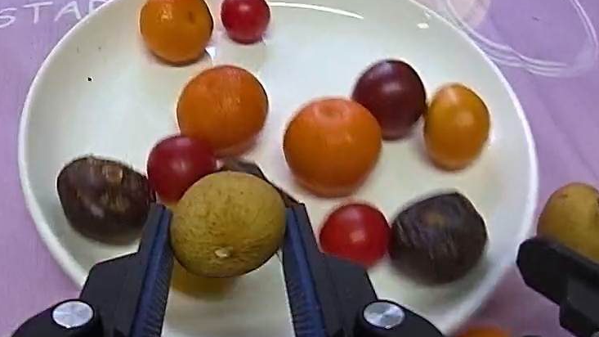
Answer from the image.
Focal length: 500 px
Viewing this photo upside down, on which side of the dark plum does the yellow-brown longan appear: right or left?
Right
If you stuck a marker halfway between the yellow-brown longan and the dark plum, which side of the marker would the yellow-brown longan be on, left or right?
Left
